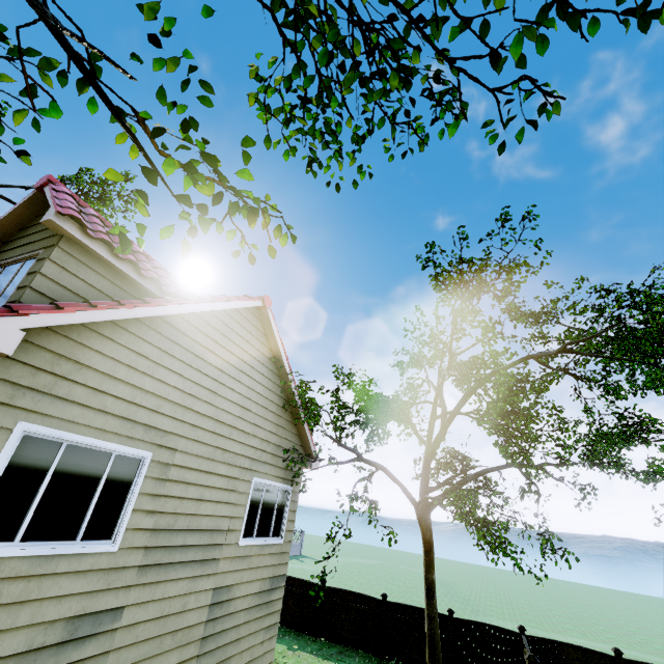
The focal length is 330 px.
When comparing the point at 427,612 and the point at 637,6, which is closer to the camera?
the point at 637,6

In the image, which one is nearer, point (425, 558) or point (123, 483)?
point (123, 483)

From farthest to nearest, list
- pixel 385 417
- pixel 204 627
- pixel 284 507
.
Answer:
pixel 385 417 > pixel 284 507 > pixel 204 627

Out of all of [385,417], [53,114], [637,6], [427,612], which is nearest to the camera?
[637,6]

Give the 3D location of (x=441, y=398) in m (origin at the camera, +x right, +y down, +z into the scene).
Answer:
(4.54, 2.78, 13.78)

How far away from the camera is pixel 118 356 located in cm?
516

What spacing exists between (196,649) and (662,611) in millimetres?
57479

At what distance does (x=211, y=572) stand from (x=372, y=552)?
59.6 meters

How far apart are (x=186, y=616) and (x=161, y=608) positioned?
27.9 inches

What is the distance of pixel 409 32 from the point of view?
3.18 meters

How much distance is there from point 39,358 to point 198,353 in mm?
2645

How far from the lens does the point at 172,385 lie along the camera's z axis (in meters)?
6.03

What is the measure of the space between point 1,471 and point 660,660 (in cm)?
3224

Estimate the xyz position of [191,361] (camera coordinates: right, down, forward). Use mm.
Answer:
(-2742, 577, 6477)

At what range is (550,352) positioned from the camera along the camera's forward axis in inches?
438

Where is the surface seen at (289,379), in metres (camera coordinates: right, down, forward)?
(-1.18, 1.33, 9.33)

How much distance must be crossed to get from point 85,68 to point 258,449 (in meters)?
7.55

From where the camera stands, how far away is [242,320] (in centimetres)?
801

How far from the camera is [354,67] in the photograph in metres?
3.17

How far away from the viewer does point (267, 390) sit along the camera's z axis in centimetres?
874

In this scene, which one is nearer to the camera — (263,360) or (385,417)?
(263,360)

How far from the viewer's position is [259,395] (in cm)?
844

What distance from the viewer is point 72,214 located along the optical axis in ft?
16.0
